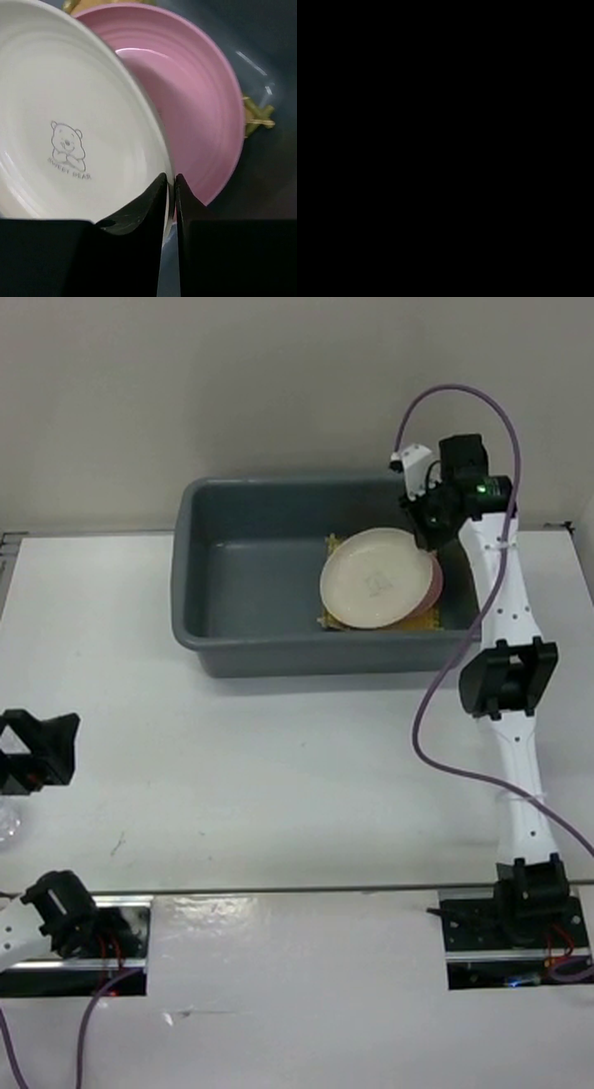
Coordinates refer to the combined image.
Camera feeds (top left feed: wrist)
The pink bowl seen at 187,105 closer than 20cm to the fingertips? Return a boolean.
True
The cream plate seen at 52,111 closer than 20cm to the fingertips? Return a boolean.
True
